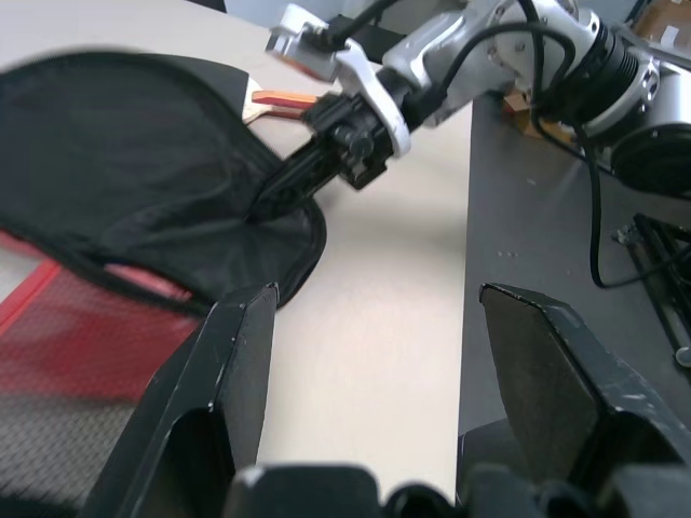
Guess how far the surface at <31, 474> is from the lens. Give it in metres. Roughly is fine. 0.16 metres
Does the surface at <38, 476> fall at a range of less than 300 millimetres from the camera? yes
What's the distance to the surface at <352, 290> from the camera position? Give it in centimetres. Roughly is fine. 28 centimetres
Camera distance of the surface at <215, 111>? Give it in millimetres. 360 millimetres
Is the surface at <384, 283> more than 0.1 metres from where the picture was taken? yes
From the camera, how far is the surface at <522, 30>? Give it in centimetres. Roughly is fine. 24 centimetres
